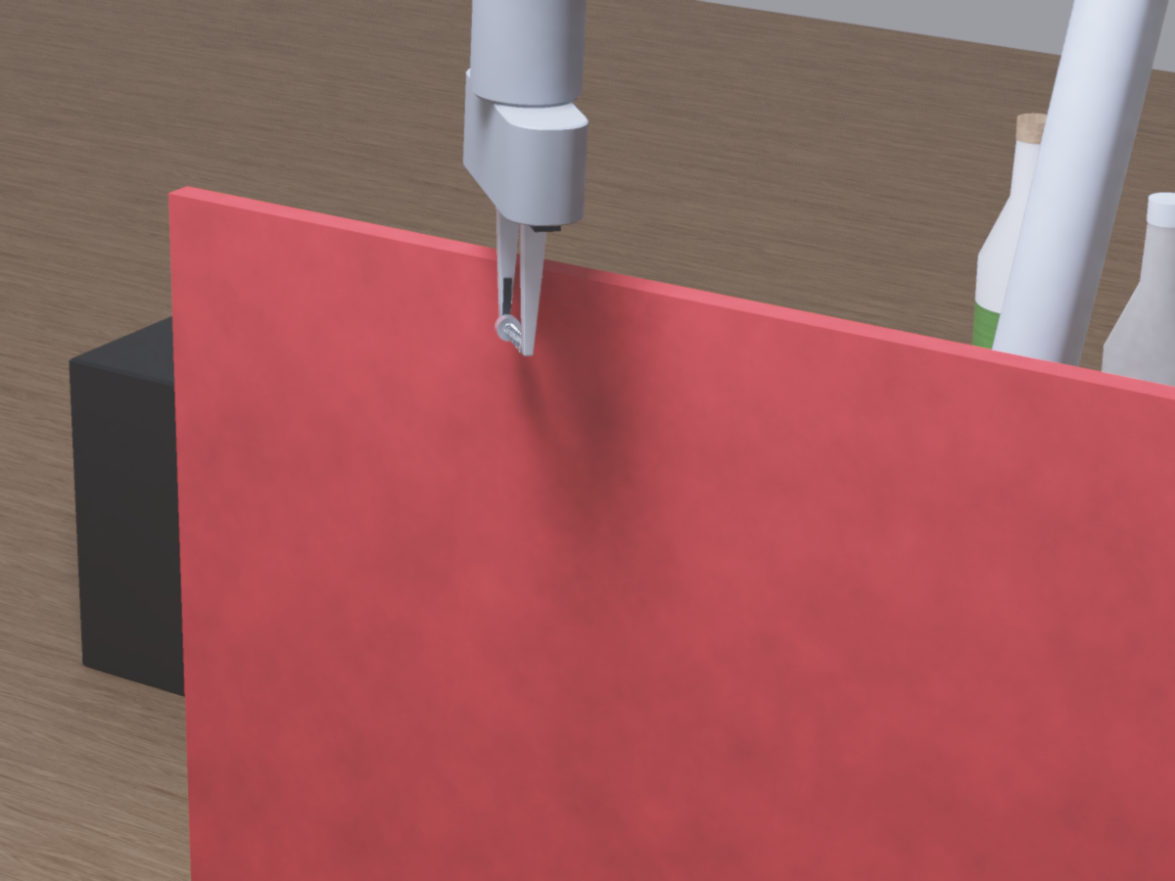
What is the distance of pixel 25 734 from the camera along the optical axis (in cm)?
375.6

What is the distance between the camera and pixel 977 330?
243.8 cm

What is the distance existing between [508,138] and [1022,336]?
14.92 inches

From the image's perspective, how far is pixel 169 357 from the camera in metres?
3.793

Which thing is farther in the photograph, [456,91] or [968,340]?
[456,91]

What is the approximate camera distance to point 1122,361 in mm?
2202

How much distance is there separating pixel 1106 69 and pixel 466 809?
64.9cm

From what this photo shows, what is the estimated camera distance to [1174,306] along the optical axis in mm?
2192

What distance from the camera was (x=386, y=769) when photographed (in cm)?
208.6

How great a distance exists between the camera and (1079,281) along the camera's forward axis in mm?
1917

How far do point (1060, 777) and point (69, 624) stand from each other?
2.458 metres

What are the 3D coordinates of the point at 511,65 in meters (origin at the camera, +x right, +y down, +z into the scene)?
(-0.044, -0.219, 1.776)

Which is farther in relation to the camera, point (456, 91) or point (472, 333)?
point (456, 91)

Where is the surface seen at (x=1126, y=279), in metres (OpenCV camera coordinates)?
(0.980, -0.293, 5.546)

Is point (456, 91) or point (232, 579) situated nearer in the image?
point (232, 579)

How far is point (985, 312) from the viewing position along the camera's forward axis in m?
2.423

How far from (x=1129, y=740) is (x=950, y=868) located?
158mm

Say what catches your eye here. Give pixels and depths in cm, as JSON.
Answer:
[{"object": "bolt", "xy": [509, 330], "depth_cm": 187.5}]
